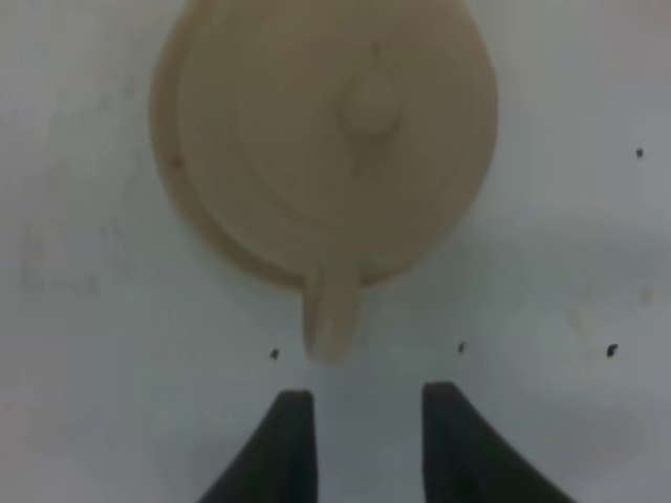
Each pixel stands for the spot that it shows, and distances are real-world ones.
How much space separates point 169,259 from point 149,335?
0.092 feet

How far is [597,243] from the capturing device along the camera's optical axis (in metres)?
0.257

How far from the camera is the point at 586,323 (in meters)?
0.261

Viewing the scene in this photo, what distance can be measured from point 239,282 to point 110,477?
8.2 centimetres

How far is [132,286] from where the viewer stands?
222 mm

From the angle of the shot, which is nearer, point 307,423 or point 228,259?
point 307,423

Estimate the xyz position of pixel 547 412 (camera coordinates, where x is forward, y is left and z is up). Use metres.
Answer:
(0.262, -0.085, -0.065)

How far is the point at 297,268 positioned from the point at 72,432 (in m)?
0.096

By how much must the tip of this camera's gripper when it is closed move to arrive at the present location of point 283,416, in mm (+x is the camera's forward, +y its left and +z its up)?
(-18, 11, 4)

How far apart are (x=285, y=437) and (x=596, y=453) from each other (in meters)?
0.215

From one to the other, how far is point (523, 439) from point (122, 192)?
0.182 meters

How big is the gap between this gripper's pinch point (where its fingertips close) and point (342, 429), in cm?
13.0

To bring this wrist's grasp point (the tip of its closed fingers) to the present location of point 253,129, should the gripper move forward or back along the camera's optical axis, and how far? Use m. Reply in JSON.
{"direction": "forward", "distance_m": 0.087}

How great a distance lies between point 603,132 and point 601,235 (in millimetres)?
40

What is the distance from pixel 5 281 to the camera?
0.214m

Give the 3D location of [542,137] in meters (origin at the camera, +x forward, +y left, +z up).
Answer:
(0.247, -0.079, 0.044)

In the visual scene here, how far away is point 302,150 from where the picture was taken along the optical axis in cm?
21.0

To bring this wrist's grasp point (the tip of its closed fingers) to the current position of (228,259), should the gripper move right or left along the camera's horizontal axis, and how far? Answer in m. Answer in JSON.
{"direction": "left", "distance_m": 0.041}

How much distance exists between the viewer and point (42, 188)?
211 millimetres

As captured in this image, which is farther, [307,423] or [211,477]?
[211,477]

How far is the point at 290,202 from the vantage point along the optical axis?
214mm

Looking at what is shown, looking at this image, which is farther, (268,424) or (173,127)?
(173,127)

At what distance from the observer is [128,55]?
212 mm

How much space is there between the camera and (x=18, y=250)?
0.213 meters

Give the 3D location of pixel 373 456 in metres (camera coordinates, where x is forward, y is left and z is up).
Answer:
(0.248, -0.014, -0.079)
